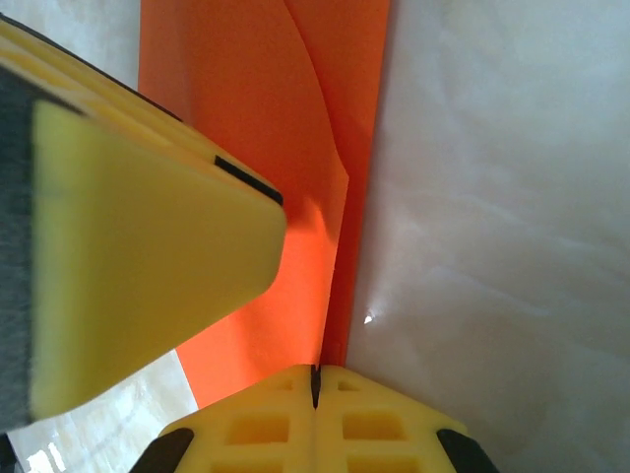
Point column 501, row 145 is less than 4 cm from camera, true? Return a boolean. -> False
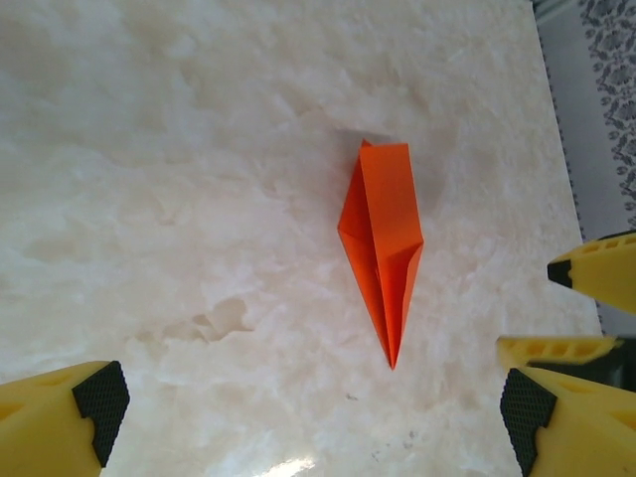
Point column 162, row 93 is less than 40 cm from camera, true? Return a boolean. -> True
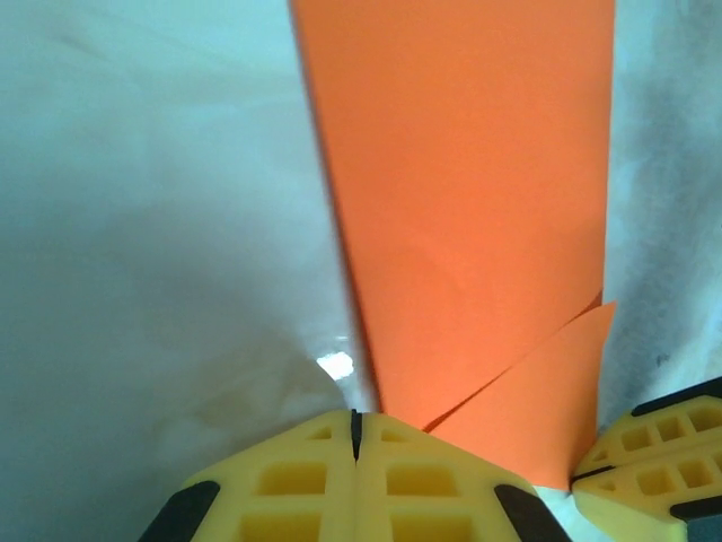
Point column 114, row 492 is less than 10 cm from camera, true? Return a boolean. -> True
